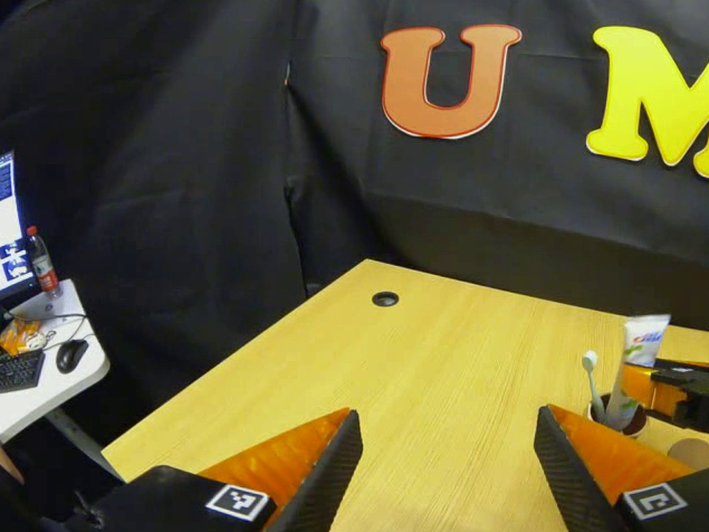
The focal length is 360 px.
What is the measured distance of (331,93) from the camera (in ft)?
2.330

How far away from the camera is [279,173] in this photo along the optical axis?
0.807m

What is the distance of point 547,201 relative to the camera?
1.864 ft

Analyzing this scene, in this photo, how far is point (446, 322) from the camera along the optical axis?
0.617 m

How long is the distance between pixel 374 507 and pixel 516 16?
2.987 feet

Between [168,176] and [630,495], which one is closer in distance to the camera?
[630,495]

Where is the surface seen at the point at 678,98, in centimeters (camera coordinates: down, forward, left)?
(-34.2, 35.3, -51.6)

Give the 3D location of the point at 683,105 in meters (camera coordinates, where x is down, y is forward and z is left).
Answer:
(-0.329, 0.350, -0.526)

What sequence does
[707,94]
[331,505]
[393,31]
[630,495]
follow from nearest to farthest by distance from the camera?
[630,495], [331,505], [707,94], [393,31]

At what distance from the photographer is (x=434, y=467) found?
355 millimetres

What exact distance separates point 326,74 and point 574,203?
60.9 cm

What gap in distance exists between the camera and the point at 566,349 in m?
0.509

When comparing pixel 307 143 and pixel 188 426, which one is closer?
pixel 188 426

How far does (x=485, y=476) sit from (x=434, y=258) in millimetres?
517

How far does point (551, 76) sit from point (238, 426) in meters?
0.811

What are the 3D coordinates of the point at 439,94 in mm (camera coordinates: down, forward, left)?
(-386, 618, -145)

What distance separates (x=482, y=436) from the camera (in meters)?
0.387

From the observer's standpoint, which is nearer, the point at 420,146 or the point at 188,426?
the point at 188,426

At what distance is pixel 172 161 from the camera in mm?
625

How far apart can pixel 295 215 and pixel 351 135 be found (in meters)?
0.259

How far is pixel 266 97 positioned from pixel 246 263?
42.7 cm

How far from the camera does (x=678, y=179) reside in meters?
0.410

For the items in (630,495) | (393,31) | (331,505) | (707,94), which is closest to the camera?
(630,495)
